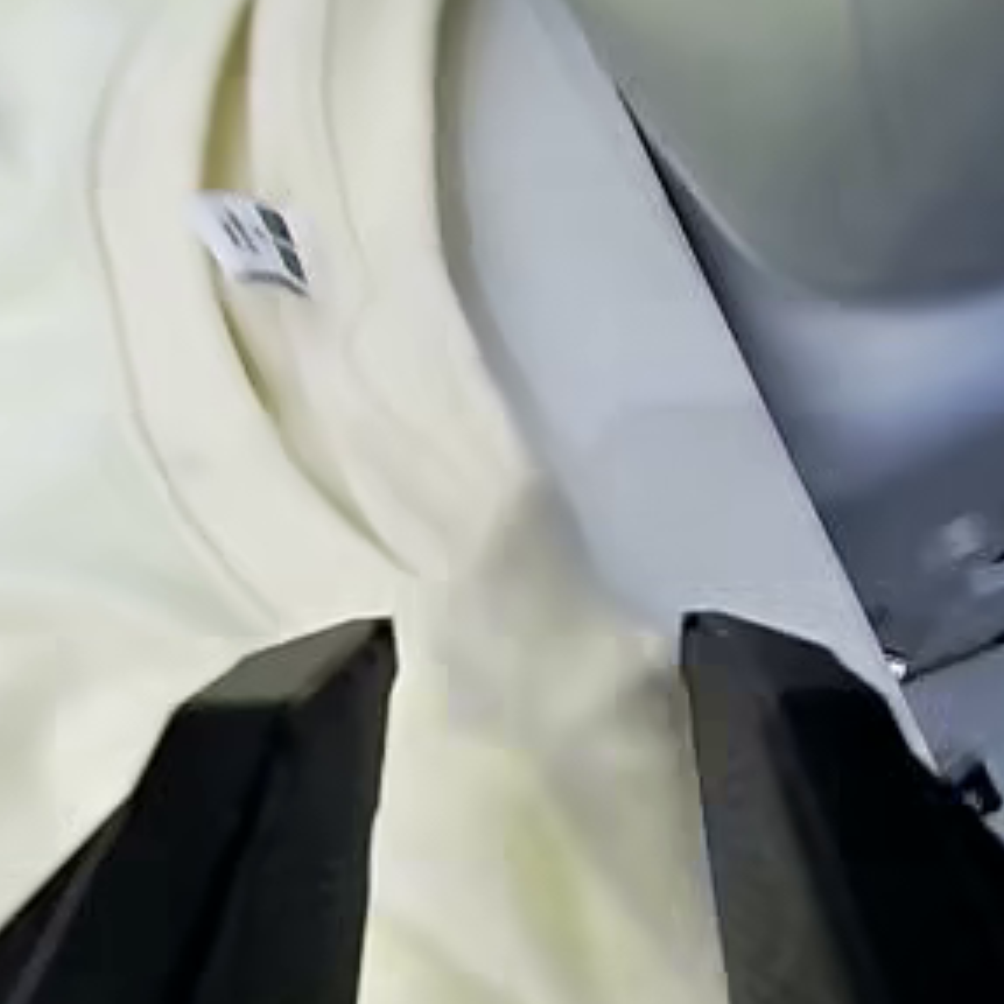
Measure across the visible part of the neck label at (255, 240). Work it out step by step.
Actual span ≈ 1.8 cm
Endpoints: (195, 229), (302, 250)
Span in the image = √((302 − 195)² + (250 − 229)²) = 109 px
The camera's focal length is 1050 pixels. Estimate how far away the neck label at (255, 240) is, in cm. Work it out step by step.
Depth = focal length × actual span ÷ span in the image = 1050 × 1.8 ÷ 109 = 17.3 cm
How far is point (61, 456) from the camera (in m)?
0.163
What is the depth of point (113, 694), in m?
0.148
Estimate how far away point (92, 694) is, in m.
0.148
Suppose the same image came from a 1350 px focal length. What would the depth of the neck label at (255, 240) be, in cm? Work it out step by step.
Depth = focal length × actual span ÷ span in the image = 1350 × 1.8 ÷ 109 = 22.3 cm
